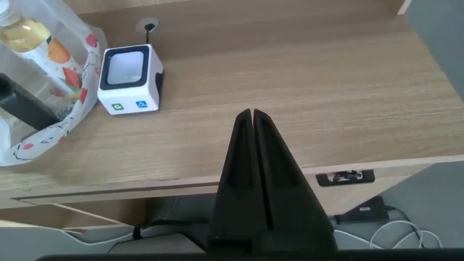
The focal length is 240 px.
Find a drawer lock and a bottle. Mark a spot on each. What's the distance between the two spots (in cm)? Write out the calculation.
Drawer lock: pixel (346, 176), depth ≈ 42.8 cm
Bottle: pixel (30, 36), depth ≈ 37.2 cm
Difference across the image ≈ 57.6 cm
Depth difference = 42.8 - 37.2 = 5.6 cm
Total distance = sqrt(difference across the image^2 + depth difference^2) = sqrt(57.6^2 + 5.6^2) = 57.9 cm
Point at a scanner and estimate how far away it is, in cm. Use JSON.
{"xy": [130, 80], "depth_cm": 40.0}
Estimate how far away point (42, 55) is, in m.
0.40
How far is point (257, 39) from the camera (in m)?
0.51
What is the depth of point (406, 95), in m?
0.41
